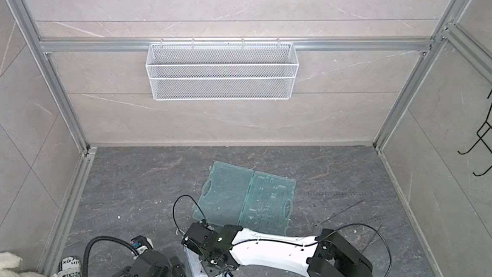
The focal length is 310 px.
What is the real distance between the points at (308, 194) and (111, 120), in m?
0.778
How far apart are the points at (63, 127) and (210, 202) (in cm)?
61.1
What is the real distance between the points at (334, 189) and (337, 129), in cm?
26.2
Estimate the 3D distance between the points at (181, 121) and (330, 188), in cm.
60.4
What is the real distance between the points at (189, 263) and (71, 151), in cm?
66.3
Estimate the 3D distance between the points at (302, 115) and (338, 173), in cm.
25.2
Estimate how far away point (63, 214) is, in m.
1.093
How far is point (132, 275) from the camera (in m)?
0.616
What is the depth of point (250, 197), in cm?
107.0
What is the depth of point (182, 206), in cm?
105.5
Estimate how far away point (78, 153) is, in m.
1.257
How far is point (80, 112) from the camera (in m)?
1.148
